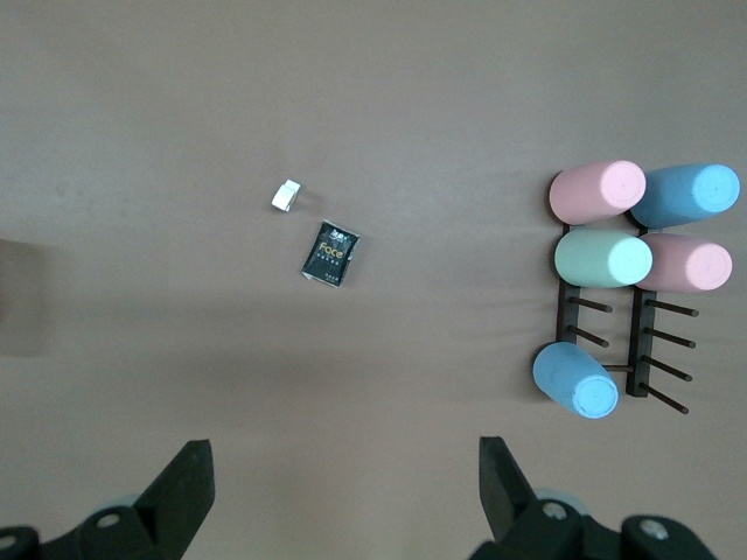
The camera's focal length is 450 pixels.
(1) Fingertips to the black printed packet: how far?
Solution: Roughly 44.5 centimetres
